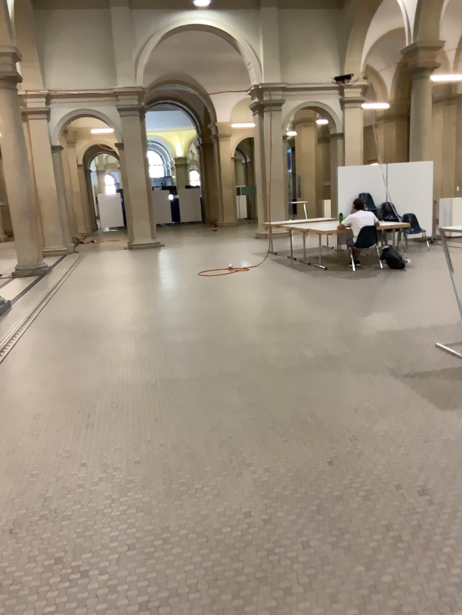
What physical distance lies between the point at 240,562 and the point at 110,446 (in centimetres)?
132

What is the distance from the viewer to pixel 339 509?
2.41 metres

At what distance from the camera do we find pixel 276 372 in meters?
4.26

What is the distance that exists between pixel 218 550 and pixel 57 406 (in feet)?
6.92

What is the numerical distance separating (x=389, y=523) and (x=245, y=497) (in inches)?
27.6

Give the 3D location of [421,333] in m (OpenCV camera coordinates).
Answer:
(1.86, 0.32, 4.93)

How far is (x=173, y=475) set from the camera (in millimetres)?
2797

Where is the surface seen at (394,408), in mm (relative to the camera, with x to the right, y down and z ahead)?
(1117, 732, 3434)

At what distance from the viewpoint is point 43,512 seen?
2.55 meters

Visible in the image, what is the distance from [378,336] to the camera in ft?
16.3

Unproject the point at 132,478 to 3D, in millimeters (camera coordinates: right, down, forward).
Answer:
(-539, 982, 2797)

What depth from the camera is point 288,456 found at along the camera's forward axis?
292 cm

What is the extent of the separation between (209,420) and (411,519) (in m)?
1.51

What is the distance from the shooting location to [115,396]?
397 centimetres

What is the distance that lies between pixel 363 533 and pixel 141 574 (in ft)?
3.18

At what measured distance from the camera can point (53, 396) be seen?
13.3ft

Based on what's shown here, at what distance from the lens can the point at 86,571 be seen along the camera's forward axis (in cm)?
212

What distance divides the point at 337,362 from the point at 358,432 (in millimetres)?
1286
